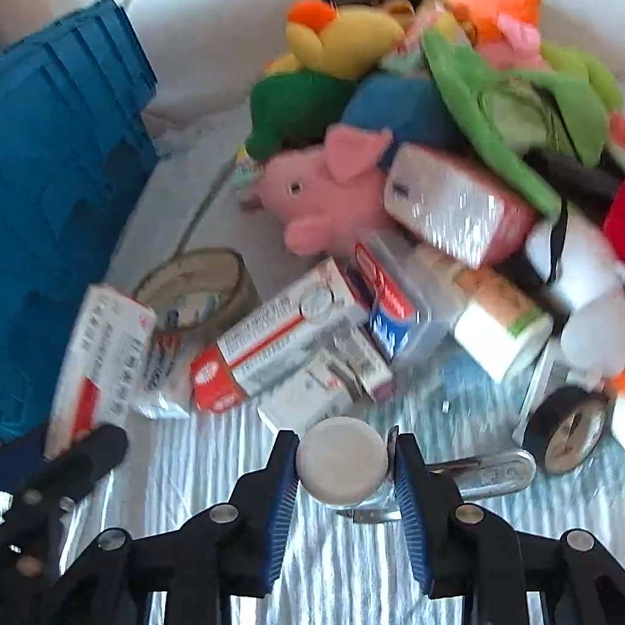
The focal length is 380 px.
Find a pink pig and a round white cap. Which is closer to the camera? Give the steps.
Pink pig: pixel (324, 191), depth ≈ 26.0 cm
Round white cap: pixel (341, 458), depth ≈ 10.9 cm
Comparison: 10.9 < 26.0
Closer: round white cap
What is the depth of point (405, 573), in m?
0.194
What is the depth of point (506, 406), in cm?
23.2
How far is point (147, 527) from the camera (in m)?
0.237
